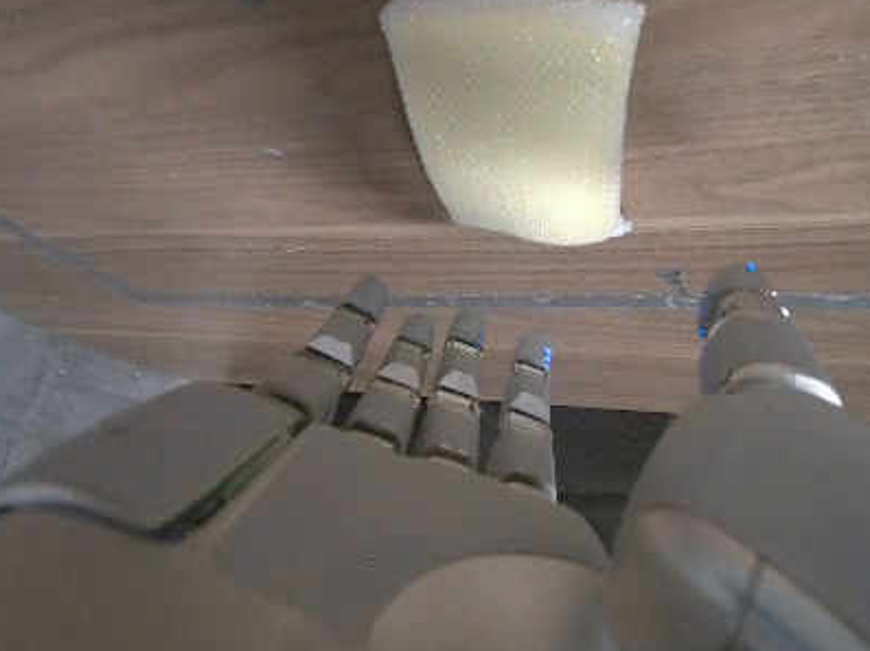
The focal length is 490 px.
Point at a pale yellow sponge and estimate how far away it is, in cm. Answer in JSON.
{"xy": [511, 55], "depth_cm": 14.0}
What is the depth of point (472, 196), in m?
0.188
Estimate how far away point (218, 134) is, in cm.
20.3
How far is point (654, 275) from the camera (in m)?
0.265
